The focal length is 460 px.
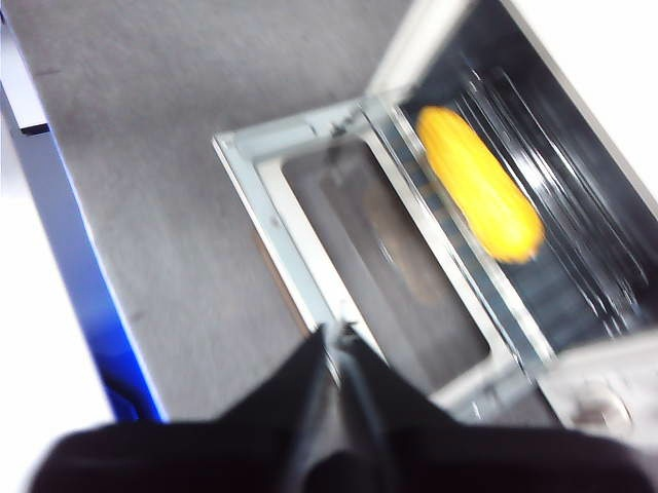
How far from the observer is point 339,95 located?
0.475 m

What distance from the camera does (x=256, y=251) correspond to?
15.08 inches

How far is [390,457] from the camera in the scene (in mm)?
69

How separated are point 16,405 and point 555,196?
1.575 feet

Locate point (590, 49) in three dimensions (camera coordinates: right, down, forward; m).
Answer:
(0.143, -0.110, 0.262)

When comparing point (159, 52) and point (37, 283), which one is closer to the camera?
point (37, 283)

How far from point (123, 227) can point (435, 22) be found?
280 mm

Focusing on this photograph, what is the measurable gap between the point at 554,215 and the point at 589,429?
20.2 centimetres

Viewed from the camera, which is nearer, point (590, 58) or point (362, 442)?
point (362, 442)

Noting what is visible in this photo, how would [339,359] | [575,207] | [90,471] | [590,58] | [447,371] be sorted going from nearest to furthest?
1. [90,471]
2. [339,359]
3. [590,58]
4. [447,371]
5. [575,207]

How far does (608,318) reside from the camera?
396 millimetres

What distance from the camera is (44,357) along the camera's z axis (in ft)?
1.002

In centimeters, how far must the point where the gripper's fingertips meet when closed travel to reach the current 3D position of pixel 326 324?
19.8

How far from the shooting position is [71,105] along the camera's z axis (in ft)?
1.240

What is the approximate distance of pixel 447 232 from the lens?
0.399 metres

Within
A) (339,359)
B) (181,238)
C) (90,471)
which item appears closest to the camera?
(90,471)

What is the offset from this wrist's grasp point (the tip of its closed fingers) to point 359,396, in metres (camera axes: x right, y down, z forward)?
(0.004, 0.003, -0.044)

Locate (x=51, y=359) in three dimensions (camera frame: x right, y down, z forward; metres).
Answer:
(-0.188, 0.076, 0.307)

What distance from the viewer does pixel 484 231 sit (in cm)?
34.5

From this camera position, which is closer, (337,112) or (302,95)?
(337,112)

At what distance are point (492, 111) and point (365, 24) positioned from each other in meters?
0.175

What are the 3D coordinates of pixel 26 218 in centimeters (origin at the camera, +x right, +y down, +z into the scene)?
(-22.3, -1.9, 33.4)

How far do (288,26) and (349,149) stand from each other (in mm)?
153

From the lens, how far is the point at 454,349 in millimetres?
408

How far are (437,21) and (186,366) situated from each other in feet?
1.019

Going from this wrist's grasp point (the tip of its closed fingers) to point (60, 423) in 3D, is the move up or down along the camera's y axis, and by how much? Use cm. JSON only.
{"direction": "down", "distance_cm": 8.8}

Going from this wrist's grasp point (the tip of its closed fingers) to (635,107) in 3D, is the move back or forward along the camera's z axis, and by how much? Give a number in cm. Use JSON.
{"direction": "forward", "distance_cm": 12.0}
